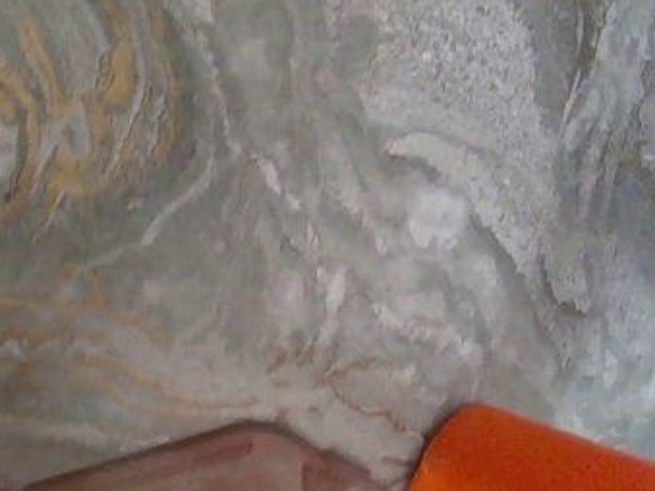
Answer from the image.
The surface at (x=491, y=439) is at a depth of 18.9cm.
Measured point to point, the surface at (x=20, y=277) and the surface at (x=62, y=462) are 3.2cm apart.
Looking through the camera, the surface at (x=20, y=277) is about 11.0cm away.
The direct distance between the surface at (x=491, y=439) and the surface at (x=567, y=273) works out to 7.1cm.
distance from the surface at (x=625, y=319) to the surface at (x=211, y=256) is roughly 19.1cm
